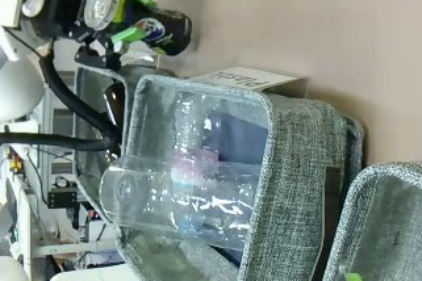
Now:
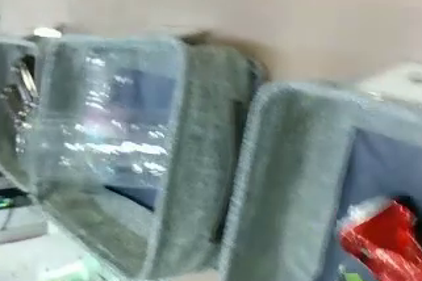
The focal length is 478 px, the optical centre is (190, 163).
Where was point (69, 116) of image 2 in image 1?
[155, 160]
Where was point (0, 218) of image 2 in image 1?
[95, 229]
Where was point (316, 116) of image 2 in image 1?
[417, 196]
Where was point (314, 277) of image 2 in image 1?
out of view
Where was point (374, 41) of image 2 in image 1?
out of view
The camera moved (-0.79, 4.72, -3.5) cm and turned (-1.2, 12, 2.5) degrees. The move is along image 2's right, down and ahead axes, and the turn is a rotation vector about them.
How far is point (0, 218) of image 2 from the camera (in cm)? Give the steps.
In image 1: (95, 229)
Lens distortion: too large to triangulate
Depth by eye ≈ 255.1 cm
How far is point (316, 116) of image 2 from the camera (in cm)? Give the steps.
In image 1: (417, 196)
Lens distortion: too large to triangulate
Depth by eye ≈ 36.8 cm
